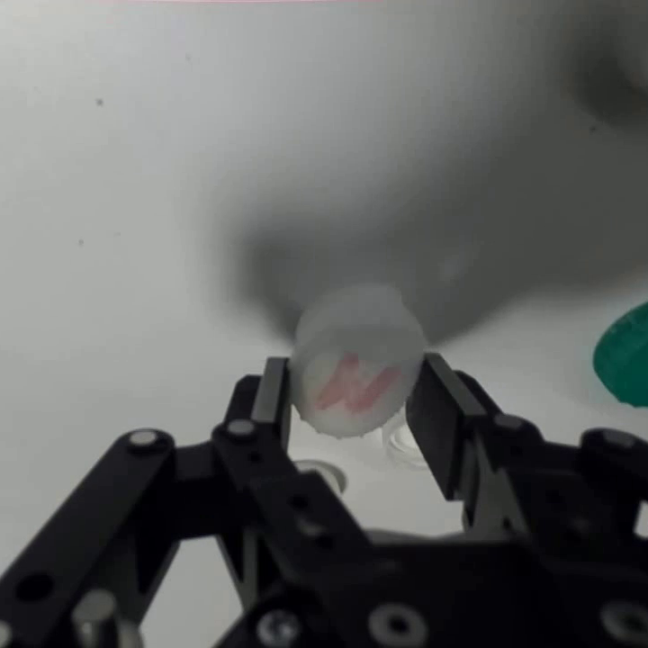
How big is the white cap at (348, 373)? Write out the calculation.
Physical size ≈ 4.5 cm
Endpoints: (324, 433), (384, 284)
Apparent size = sqrt((384 - 324)^2 + (433 - 284)^2) = 161 px
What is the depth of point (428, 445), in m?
0.16
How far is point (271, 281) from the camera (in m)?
0.17
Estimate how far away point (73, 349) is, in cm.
18.5
